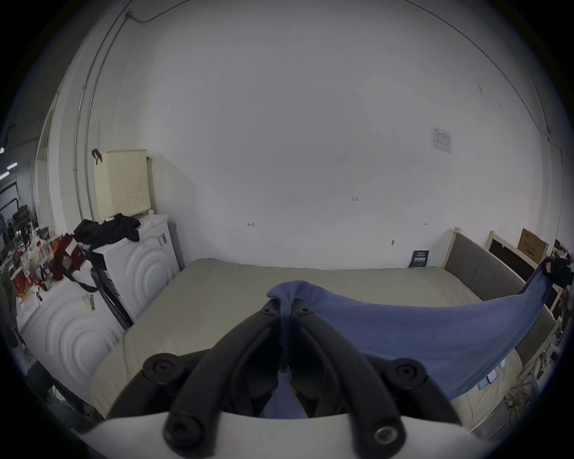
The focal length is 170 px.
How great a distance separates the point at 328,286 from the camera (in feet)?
2.965

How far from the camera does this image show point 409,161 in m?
0.840

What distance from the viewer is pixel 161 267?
909 mm

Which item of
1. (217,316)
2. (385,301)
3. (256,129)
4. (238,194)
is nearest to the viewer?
(217,316)

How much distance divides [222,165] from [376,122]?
972 millimetres

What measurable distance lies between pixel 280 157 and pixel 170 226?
989 mm

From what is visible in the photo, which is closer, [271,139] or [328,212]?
[271,139]

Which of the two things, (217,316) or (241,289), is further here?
(241,289)

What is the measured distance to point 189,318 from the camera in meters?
0.623

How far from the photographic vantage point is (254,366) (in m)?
0.061

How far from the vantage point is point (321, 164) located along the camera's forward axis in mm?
913

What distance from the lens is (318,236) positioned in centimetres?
106.5

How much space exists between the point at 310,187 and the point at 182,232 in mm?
992

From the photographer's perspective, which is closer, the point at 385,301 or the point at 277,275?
the point at 385,301

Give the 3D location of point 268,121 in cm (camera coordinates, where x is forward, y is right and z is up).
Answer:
(84.5, -11.3, 62.5)

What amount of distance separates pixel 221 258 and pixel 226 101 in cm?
108.1

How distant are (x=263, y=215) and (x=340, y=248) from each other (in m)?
0.541

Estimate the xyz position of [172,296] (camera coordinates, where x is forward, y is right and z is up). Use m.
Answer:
(0.726, -0.615, -0.355)

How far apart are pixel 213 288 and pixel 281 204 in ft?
2.049

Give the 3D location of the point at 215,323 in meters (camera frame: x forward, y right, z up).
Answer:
(0.625, -0.316, -0.406)

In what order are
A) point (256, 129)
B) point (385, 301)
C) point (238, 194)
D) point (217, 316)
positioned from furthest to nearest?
point (238, 194) → point (256, 129) → point (385, 301) → point (217, 316)

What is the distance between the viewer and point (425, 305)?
66.7cm

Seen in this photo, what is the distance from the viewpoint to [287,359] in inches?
3.51
